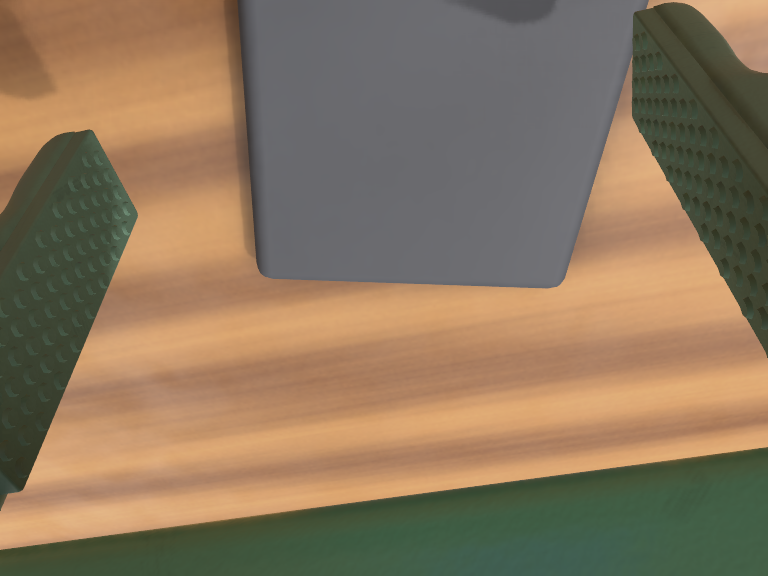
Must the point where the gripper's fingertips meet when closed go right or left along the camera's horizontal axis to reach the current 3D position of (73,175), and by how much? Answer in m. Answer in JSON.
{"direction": "left", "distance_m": 0.053}

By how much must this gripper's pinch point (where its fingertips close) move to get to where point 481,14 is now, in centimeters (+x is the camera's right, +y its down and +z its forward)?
(2.6, -2.8, 1.5)

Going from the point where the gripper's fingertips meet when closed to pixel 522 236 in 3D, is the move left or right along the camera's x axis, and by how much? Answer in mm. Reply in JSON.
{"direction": "right", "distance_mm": 43}

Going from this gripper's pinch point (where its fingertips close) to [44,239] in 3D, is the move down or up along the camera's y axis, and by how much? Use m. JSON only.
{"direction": "down", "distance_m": 0.025}

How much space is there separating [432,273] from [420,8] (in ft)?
0.251

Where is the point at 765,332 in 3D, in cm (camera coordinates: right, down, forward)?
(5.0, 0.6, 9.3)

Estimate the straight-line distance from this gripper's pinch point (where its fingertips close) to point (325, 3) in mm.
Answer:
33

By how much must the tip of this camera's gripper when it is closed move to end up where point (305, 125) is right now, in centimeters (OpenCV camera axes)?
(-1.5, -0.7, 3.3)

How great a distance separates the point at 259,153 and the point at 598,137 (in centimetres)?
8.5

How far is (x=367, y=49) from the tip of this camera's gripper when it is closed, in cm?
3.0

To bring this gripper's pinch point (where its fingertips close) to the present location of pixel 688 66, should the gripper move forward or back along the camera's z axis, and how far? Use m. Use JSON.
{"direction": "back", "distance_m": 0.033}

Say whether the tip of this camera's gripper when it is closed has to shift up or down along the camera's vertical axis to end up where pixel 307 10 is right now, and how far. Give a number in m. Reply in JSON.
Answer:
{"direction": "up", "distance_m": 0.028}

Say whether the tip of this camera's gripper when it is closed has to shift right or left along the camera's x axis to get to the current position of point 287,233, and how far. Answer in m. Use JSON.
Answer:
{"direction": "left", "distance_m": 0.022}

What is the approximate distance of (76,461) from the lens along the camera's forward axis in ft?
0.925

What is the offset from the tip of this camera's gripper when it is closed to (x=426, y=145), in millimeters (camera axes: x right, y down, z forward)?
(15, -3, 37)

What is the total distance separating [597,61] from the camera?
6.52 inches

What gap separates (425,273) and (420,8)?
76 millimetres

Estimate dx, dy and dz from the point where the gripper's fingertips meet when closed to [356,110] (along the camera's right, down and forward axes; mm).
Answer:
(-2, -10, 30)

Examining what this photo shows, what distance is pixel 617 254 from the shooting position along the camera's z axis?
0.711 feet

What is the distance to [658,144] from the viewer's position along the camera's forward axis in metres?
0.127
